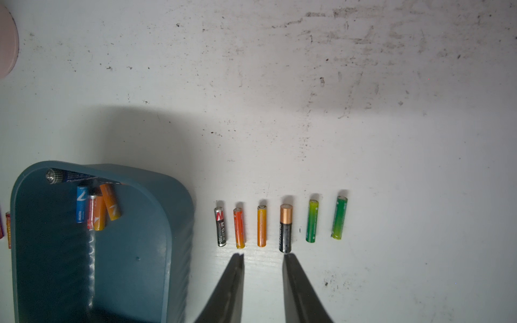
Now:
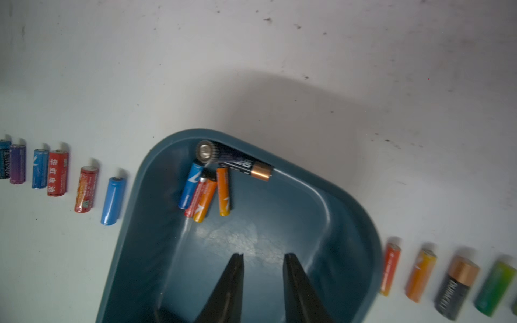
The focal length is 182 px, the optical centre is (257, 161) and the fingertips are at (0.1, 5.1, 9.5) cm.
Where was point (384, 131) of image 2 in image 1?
[207, 126]
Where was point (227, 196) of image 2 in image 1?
[113, 204]
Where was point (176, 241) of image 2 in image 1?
[89, 250]
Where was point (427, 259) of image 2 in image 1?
[258, 212]
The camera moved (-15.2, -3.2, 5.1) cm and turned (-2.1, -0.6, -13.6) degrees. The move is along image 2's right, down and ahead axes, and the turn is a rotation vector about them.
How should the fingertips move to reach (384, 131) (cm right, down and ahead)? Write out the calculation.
Same point in image 1: (207, 126)
Lens distortion: small
Without the rotation = (207, 126) rotated by (2.1, 0.6, 13.6) degrees = (219, 109)
Parallax in x = 219 - 384 = -165 px
Pixels from centre = 219 - 257 = -38 px
Depth = (focal length * move right - pixels from centre * move ahead) / parallax = (182 * (-15.2) - (-38) * 5.1) / (-165) = (-2766.4 - (-193.8)) / (-165) = -2572.6 / (-165) = 15.6 cm
Right of the camera ≈ 10.9 cm
Down from the camera ≈ -2.4 cm
Offset = (right, down, depth) - fingertips = (10.9, -2.4, 15.6) - (0.1, 5.1, 9.5) = (10.8, -7.5, 6.1) cm
Between the fingers? no
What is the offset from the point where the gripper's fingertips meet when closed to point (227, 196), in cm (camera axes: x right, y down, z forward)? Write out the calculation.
Same point in image 1: (113, 204)
Lens distortion: small
Without the rotation = (113, 204) rotated by (2.1, 0.6, 13.6) degrees = (112, 162)
Parallax in x = 112 - 227 = -115 px
Pixels from centre = 112 - 257 = -145 px
Depth = (focal length * move right - pixels from centre * move ahead) / parallax = (182 * (-15.2) - (-145) * 5.1) / (-115) = (-2766.4 - (-739.5)) / (-115) = -2026.9 / (-115) = 17.6 cm
Right of the camera ≈ -2.9 cm
Down from the camera ≈ 3.2 cm
Offset = (right, down, depth) - fingertips = (-2.9, 3.2, 17.6) - (0.1, 5.1, 9.5) = (-3.0, -1.9, 8.1) cm
Between the fingers? no
